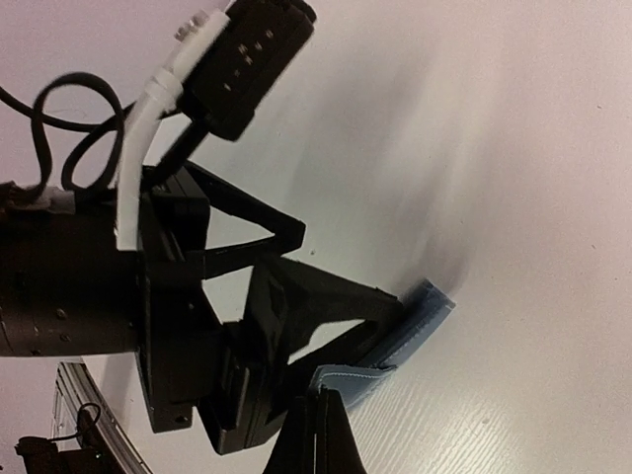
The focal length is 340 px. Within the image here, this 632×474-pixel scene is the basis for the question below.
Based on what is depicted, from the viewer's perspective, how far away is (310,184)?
27.9cm

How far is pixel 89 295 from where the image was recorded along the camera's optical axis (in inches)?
3.89

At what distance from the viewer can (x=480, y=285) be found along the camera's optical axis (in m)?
0.193

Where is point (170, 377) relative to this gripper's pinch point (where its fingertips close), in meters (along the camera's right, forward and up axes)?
(-0.048, 0.012, 0.003)

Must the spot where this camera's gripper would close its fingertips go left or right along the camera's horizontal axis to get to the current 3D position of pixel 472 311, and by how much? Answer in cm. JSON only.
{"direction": "right", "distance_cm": 10.3}

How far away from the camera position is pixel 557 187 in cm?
17.6

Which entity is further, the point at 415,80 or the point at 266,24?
the point at 415,80

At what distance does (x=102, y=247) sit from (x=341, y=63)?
27.2 centimetres

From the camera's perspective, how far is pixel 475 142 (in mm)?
212

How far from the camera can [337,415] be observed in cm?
7.8

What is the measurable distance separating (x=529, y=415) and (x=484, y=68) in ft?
0.804

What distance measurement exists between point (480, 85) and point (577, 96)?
7.5cm

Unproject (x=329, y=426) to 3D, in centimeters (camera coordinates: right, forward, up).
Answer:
(0.5, 7.3, -4.5)

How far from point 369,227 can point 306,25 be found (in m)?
0.170

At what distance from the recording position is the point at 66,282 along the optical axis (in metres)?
0.095

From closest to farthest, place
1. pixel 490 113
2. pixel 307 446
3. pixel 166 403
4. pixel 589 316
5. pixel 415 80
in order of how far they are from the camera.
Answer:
pixel 307 446, pixel 166 403, pixel 589 316, pixel 490 113, pixel 415 80

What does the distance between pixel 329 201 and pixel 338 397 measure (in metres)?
0.194

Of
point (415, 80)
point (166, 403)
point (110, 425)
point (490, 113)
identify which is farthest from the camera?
point (110, 425)

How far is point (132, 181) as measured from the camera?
3.64 inches

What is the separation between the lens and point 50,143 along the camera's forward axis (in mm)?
352

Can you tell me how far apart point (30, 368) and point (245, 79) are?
62.2 centimetres

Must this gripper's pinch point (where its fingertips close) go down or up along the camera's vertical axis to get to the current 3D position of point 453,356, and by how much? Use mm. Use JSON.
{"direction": "down", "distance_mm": 23}

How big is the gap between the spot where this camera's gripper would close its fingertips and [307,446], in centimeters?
2.5

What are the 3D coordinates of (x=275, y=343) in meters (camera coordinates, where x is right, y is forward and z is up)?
(-0.010, 0.100, -0.032)

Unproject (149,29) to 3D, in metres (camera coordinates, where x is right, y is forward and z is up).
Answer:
(-0.232, 0.392, 0.303)

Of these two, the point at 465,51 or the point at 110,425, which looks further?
the point at 110,425

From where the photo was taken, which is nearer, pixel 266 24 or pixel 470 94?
pixel 266 24
